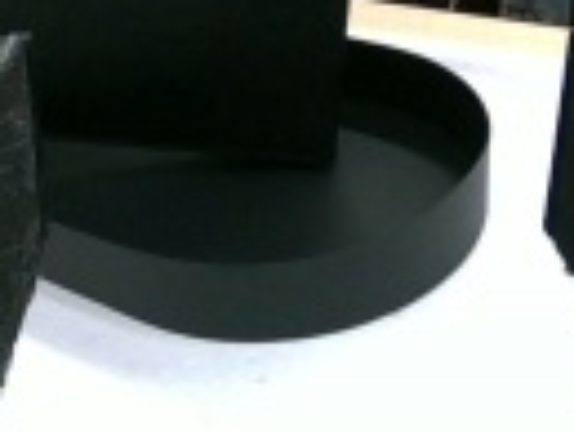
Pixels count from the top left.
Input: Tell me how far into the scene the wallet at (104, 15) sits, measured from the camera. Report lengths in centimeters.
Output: 34.6 cm.
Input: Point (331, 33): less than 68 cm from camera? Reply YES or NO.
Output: YES.
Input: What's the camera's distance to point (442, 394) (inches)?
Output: 10.8 in.
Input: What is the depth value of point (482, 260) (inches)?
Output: 12.6 in.
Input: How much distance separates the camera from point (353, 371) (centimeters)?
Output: 28.5 cm.
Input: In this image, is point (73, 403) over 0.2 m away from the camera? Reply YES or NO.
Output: YES.
